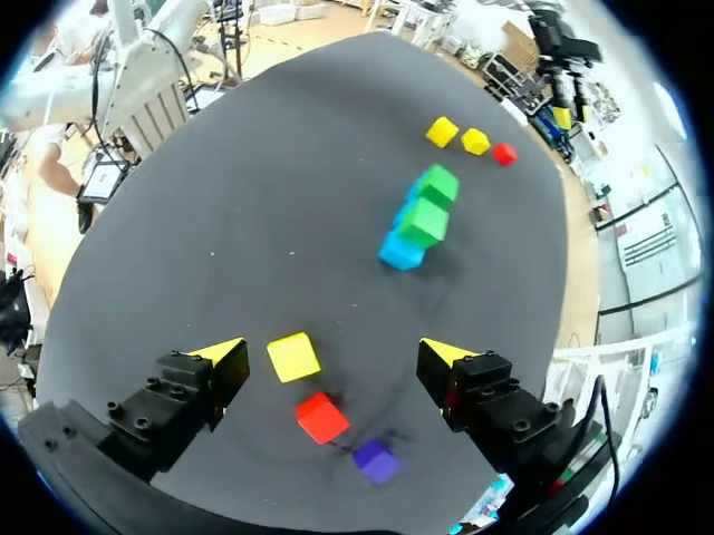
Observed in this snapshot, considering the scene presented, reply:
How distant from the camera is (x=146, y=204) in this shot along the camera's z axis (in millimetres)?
188

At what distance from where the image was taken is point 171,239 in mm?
188

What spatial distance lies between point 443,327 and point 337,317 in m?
0.116

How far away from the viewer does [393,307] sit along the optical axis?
219mm

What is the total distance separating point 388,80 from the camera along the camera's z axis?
12.72 inches

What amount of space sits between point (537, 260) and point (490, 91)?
3.079 metres

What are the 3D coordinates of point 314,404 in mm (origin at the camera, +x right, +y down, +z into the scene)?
(-21, 119, 165)

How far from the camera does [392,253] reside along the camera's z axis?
208mm

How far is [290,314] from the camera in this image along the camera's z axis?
0.647 ft

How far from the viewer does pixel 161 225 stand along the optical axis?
7.39 inches

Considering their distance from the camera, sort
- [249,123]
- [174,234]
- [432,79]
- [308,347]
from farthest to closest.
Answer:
1. [432,79]
2. [249,123]
3. [174,234]
4. [308,347]

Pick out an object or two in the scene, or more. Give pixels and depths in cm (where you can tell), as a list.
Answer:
- purple cube (377, 459)
- red cube (321, 417): 15.1 cm
- yellow cube (293, 357): 16.0 cm

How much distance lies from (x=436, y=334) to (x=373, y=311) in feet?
0.252

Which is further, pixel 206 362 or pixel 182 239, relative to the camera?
pixel 182 239

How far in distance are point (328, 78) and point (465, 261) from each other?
33.5 cm

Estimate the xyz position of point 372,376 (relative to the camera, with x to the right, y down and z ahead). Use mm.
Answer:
(30, 109, 198)

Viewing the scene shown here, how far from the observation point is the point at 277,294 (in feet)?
0.653

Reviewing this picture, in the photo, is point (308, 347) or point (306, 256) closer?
point (308, 347)
